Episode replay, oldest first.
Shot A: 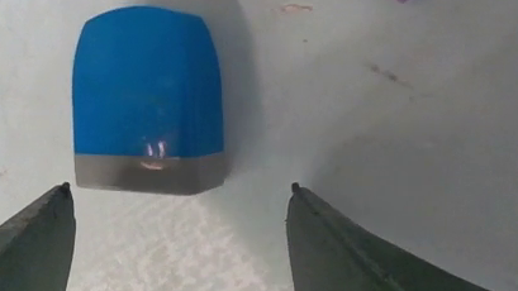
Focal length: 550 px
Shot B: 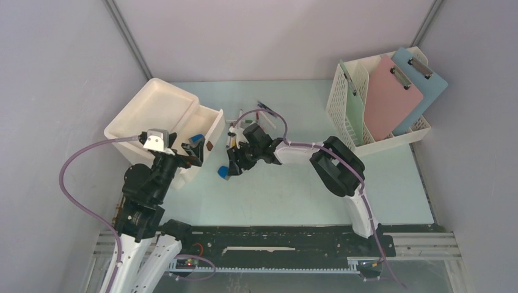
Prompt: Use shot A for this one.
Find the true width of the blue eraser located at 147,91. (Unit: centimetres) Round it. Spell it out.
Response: Four centimetres.

